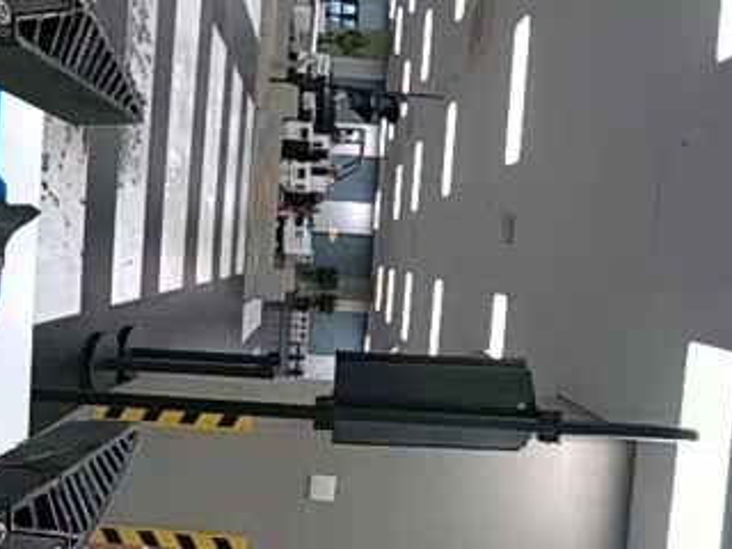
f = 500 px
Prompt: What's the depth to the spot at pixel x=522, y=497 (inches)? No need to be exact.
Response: 95 in or so.

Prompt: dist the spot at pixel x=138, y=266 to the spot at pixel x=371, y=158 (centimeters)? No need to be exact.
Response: The distance is about 1018 cm.

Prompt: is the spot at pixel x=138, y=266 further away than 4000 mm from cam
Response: No.

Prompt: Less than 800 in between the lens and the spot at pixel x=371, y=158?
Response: Yes.

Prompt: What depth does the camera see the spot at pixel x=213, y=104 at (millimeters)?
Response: I'd say 4191 mm.

